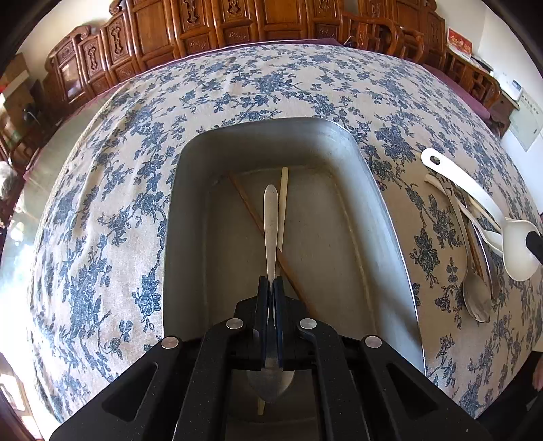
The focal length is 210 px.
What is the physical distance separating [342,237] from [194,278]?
0.112 m

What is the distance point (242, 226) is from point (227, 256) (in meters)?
0.026

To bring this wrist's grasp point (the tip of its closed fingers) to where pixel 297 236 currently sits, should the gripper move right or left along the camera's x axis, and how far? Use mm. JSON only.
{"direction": "right", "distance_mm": 20}

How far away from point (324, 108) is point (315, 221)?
17.6 centimetres

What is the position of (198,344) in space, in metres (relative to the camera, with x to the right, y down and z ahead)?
(-0.030, 0.047, 0.073)

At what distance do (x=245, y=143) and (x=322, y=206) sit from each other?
0.264 feet

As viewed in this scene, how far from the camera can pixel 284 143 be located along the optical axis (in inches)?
6.23

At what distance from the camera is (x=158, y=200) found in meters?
0.183

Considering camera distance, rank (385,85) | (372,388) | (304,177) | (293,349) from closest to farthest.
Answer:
(372,388)
(293,349)
(304,177)
(385,85)

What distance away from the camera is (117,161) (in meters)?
0.221

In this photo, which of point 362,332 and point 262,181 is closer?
point 362,332

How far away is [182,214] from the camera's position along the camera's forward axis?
12.4cm

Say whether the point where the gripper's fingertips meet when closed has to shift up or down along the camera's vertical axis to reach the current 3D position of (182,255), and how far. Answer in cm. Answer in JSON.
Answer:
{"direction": "up", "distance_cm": 2.0}

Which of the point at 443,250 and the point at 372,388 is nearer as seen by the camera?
the point at 372,388

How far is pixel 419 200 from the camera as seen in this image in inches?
6.56

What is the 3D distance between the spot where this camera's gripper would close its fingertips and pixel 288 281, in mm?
18

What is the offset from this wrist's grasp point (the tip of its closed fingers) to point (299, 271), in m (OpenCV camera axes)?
(0.020, -0.006, 0.015)

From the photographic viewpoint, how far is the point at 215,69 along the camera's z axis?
0.329 m

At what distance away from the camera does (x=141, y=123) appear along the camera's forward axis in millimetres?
257

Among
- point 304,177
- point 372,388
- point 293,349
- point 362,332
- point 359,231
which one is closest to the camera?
point 372,388

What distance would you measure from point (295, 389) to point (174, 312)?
0.092 meters

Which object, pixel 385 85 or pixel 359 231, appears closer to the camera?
pixel 359 231

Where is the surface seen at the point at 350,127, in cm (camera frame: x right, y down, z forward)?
(9.4, -12.3, 21.5)

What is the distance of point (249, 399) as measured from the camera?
0.349ft

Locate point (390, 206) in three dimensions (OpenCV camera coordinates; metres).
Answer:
(0.108, -0.022, 0.166)

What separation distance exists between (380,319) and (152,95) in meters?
0.496

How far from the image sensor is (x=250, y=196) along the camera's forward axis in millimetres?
173
